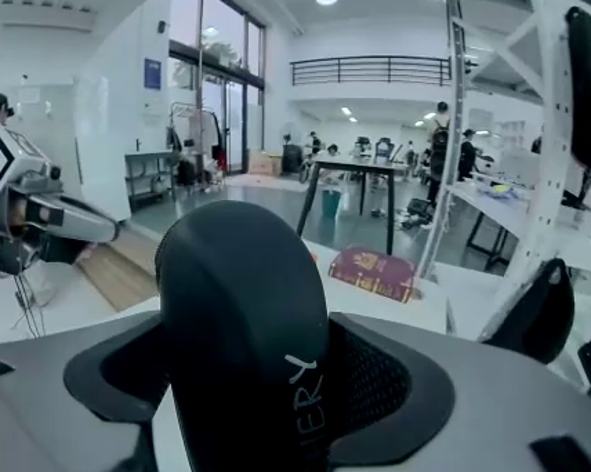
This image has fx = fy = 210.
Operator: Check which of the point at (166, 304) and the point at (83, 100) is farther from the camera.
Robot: point at (83, 100)
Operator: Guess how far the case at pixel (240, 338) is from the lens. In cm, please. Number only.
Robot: 7
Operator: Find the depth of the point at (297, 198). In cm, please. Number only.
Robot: 332
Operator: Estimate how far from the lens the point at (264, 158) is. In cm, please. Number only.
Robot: 483
